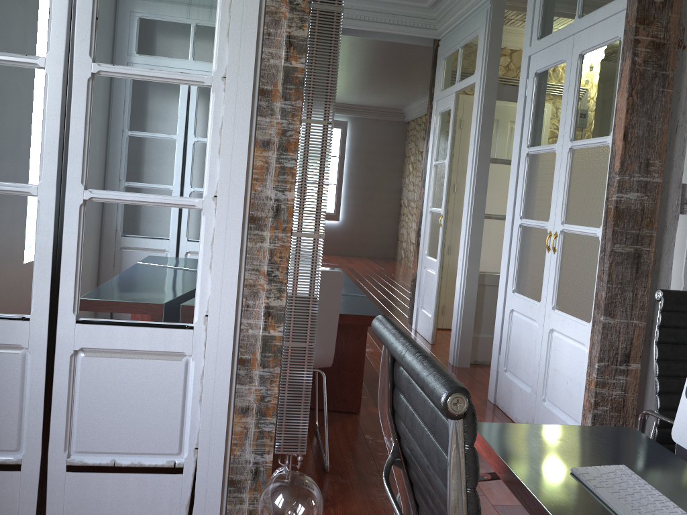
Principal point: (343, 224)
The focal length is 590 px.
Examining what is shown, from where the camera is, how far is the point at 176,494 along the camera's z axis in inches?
84.4

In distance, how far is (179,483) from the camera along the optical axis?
214cm

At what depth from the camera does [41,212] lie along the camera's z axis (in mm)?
2020

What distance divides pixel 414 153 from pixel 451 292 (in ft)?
19.2

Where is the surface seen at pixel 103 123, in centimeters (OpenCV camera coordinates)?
(-82, -35, 204)

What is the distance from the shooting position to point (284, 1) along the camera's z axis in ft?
6.77

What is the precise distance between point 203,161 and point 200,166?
0.8 inches

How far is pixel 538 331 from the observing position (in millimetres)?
3259

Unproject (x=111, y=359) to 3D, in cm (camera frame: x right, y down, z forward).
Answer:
(-82, 48, 209)

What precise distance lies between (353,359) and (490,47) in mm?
2551

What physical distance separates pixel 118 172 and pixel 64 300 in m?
0.48

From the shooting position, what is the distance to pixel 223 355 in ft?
6.97

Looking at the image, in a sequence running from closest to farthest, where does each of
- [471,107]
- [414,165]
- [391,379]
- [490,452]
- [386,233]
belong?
[391,379], [490,452], [471,107], [414,165], [386,233]

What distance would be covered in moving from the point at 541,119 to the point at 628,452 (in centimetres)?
248

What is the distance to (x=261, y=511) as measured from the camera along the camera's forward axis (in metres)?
1.94

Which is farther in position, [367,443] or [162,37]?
[367,443]

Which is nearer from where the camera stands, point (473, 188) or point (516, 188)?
point (516, 188)

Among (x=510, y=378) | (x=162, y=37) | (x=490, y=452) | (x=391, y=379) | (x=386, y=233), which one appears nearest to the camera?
(x=391, y=379)

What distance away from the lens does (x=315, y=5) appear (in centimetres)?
205

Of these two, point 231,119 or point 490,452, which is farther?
point 231,119

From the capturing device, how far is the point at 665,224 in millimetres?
2256

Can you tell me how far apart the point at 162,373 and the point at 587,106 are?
2.34 m

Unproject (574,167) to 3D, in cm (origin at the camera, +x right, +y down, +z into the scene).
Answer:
(119, -29, 305)
